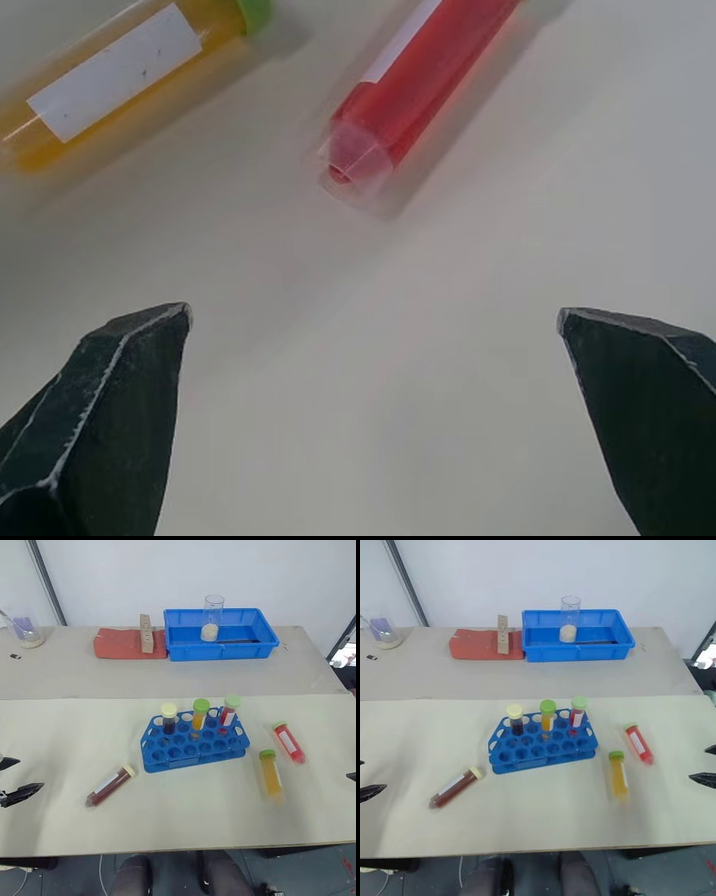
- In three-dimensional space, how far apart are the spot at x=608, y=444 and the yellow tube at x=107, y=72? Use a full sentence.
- The distance of the spot at x=608, y=444 from the yellow tube at x=107, y=72 is about 17.9 centimetres.
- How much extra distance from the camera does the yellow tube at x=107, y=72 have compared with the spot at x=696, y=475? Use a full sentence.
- The yellow tube at x=107, y=72 is more remote from the camera than the spot at x=696, y=475 by 11.5 centimetres.
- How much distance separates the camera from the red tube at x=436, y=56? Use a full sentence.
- The camera's distance to the red tube at x=436, y=56 comes out to 20.6 centimetres.
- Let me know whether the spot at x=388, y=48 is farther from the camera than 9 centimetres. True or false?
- True.
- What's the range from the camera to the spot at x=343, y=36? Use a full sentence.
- The camera sees the spot at x=343, y=36 at a depth of 22.1 centimetres.
